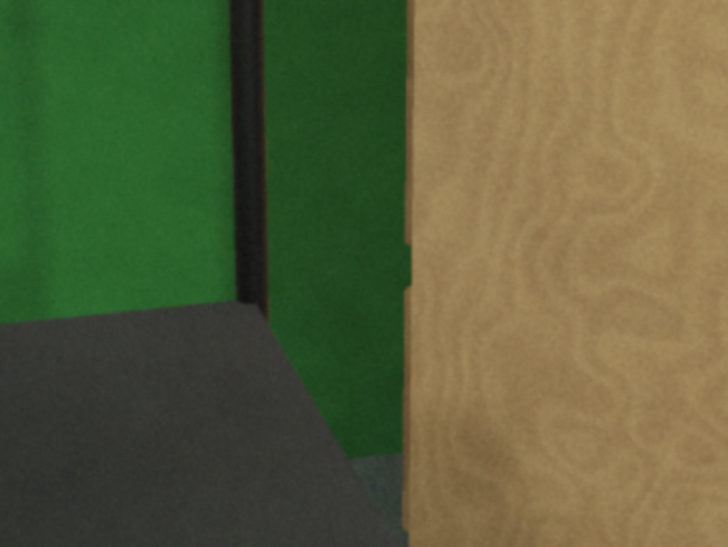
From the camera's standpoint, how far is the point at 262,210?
17.97 inches

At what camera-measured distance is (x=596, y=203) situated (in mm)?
563

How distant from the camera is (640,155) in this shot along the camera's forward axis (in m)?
0.551

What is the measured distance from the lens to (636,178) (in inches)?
21.81

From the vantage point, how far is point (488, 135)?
0.572 metres

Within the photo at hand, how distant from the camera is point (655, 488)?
1.920ft
